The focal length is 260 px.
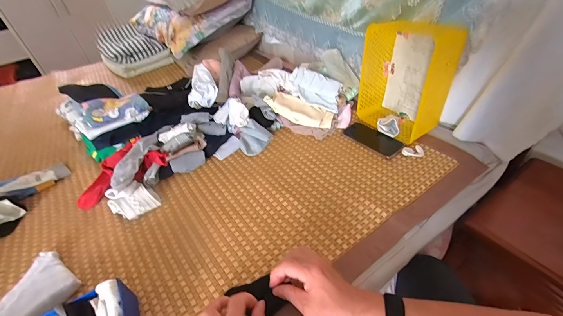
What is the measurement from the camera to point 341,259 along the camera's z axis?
0.496 meters

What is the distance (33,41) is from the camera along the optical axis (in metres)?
1.933

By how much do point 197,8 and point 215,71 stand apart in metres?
0.369

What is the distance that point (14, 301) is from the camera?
47.8 centimetres

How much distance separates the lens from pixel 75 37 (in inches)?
79.44

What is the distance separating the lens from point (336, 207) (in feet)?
1.924

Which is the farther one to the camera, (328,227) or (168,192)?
(168,192)

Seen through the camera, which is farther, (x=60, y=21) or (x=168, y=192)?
(x=60, y=21)

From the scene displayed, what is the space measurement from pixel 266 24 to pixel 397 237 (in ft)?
3.580

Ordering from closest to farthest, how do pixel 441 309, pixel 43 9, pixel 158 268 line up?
pixel 441 309 < pixel 158 268 < pixel 43 9

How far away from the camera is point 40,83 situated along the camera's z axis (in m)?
1.367

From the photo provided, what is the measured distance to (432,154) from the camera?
0.666m

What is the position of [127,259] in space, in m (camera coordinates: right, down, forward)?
(-0.314, 0.208, 0.529)

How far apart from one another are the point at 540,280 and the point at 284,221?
0.560 metres

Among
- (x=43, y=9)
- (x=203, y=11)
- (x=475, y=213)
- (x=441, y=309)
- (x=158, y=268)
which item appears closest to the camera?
(x=441, y=309)

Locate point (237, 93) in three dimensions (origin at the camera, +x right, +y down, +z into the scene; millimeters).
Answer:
(-151, -222, 891)

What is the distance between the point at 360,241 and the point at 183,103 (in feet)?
2.437

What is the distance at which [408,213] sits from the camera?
21.55 inches

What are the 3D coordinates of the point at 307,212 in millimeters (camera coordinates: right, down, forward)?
(59, 121, 582)

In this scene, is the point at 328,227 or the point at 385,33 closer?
the point at 328,227

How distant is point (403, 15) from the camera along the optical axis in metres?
0.705

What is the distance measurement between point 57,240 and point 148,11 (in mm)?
1248

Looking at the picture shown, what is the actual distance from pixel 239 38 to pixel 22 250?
3.648 feet
